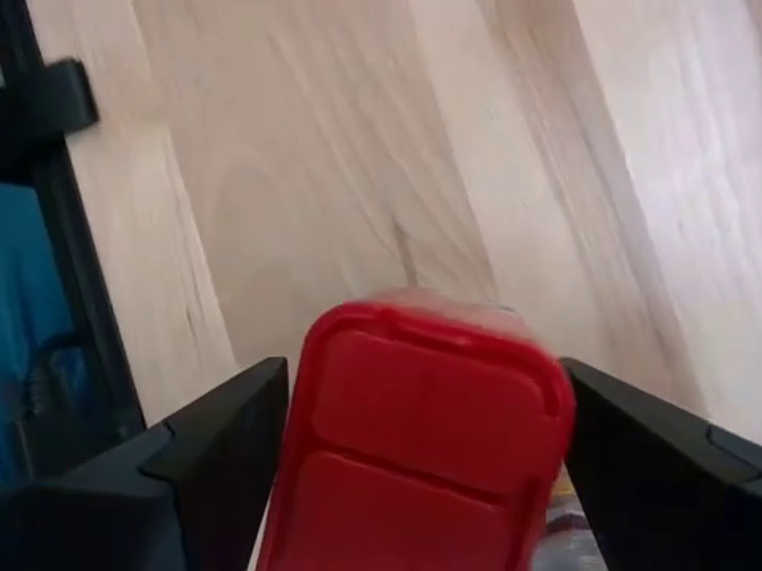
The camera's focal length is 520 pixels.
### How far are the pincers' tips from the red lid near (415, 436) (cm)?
2.3 cm.

